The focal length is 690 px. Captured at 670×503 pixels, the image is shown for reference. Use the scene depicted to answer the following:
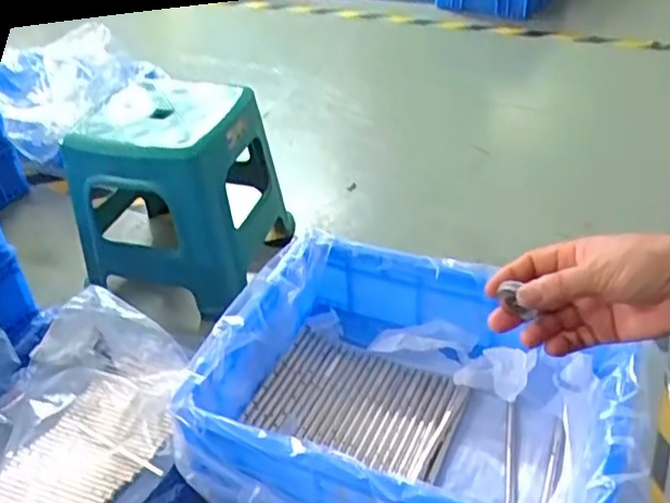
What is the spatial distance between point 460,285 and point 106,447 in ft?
1.414

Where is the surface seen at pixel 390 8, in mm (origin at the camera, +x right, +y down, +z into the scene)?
(143, -621, 1753)

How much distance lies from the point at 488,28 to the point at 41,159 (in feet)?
3.555

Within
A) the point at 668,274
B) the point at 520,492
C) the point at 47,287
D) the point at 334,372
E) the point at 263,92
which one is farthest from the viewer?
the point at 263,92

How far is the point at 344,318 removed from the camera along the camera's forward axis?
87.7cm

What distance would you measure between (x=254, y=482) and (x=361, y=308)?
289mm

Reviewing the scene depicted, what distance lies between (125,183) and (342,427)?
0.483 meters

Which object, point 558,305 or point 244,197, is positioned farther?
point 244,197

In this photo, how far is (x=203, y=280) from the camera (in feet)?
3.319

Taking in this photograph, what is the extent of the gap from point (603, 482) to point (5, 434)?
599 millimetres

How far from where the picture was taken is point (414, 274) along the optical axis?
32.14 inches

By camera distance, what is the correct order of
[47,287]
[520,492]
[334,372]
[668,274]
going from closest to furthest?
1. [668,274]
2. [520,492]
3. [334,372]
4. [47,287]

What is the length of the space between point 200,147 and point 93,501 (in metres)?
0.459

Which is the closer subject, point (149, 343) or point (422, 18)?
point (149, 343)

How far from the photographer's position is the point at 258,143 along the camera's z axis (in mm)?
1105

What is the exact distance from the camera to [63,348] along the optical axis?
32.33 inches

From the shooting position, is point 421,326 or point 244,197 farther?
point 244,197

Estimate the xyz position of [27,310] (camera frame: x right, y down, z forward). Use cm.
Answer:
(-40.2, 7.7, 90.0)

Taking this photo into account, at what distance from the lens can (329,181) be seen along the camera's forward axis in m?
1.488

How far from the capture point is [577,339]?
458mm

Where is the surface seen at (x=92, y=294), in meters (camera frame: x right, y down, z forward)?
(-0.283, 0.050, 0.804)

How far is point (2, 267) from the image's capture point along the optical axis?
2.833ft

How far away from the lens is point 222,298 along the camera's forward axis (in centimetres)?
102.4
